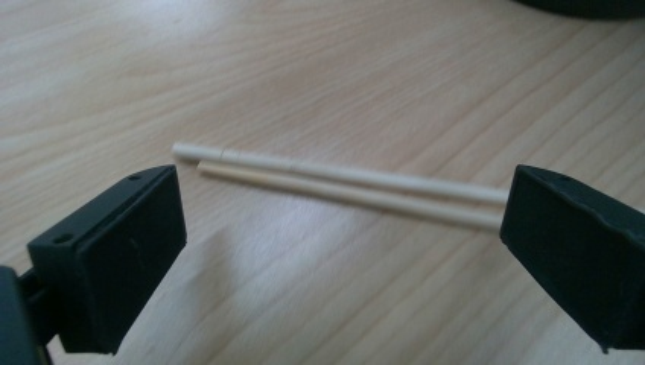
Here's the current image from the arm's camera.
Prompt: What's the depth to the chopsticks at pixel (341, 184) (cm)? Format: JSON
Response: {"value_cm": 13.0}

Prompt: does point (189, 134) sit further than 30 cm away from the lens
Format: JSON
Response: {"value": false}

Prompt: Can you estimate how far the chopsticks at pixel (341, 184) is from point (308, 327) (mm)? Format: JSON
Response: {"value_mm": 53}

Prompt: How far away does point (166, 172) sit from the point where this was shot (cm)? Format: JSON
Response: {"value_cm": 8.4}

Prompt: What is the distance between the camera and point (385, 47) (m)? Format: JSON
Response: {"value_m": 0.160}

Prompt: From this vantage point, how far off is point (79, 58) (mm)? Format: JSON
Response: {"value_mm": 148}

